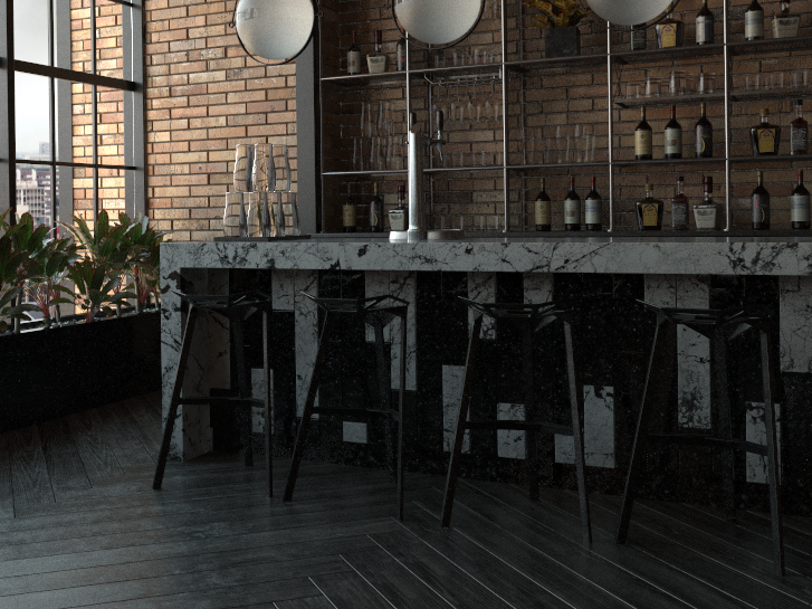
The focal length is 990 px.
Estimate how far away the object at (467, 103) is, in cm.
579.7
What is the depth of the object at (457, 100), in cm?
565.0
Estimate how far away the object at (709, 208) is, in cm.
511.5
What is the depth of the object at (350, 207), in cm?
607.3
